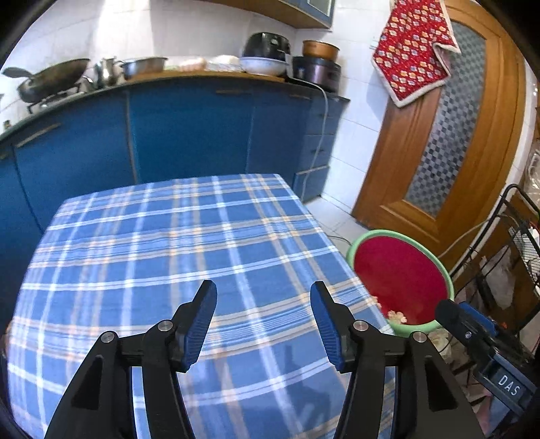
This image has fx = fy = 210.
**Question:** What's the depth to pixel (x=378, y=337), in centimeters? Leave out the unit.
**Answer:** 6.7

